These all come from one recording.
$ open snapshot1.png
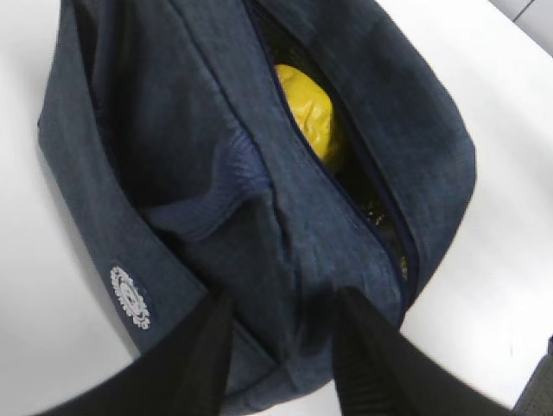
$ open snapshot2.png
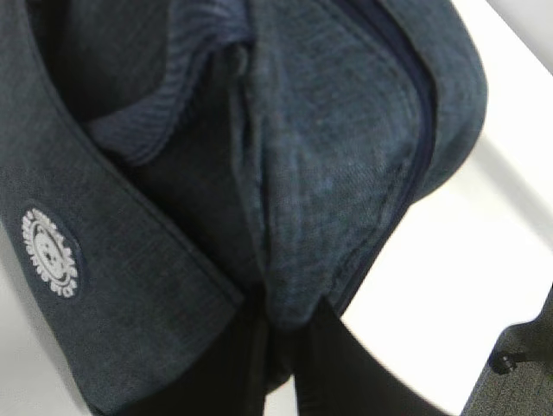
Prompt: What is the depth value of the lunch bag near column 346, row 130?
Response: Its depth is about 0.098 m.

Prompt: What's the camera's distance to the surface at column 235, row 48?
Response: I'd estimate 0.088 m.

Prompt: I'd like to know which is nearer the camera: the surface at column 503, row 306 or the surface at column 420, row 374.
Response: Closer: the surface at column 420, row 374

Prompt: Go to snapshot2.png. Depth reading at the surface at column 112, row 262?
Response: It's 0.129 m away.

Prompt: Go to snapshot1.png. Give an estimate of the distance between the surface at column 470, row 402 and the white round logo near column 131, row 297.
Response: Around 0.167 m.

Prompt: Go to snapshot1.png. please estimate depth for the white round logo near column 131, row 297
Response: Roughly 0.201 m from the viewpoint.

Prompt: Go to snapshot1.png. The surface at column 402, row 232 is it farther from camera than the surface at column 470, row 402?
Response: yes

